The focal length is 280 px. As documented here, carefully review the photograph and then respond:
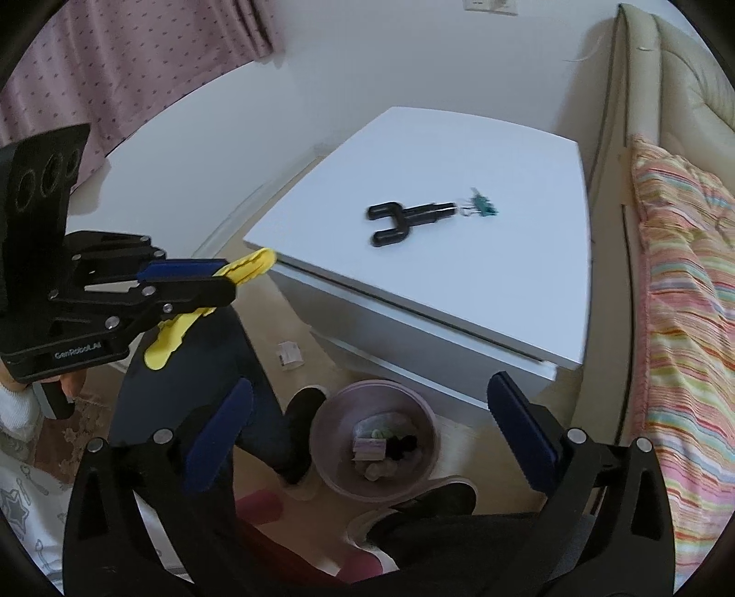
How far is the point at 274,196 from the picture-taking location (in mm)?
1238

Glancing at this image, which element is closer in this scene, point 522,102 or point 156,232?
point 522,102

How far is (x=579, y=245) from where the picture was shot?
0.213 meters

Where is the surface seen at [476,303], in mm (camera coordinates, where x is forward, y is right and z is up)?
(204, 82, -4)

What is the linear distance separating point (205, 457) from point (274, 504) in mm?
642

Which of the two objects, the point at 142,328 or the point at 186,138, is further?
the point at 186,138

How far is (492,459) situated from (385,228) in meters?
0.558

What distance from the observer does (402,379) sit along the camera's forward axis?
436mm

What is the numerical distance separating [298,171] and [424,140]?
1.140m

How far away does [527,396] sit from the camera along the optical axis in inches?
9.96

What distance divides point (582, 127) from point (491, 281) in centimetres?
91.6

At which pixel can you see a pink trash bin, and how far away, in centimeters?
(427,413), 42.2 centimeters

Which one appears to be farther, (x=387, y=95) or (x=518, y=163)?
(x=387, y=95)

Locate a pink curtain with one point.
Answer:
(115, 69)

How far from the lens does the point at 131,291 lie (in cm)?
10.2

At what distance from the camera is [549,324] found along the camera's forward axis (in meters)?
0.181

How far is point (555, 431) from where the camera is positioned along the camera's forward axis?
0.066 meters

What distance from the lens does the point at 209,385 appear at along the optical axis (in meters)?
0.254

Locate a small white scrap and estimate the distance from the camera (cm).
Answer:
(290,356), 73.2 cm

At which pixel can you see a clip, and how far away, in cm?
(251, 267), 13.9 cm

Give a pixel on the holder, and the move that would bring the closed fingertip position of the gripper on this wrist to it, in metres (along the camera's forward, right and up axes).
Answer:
(400, 221), offset (0.121, 0.028, 0.107)

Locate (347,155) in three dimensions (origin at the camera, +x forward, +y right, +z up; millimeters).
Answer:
(362, -30, 201)
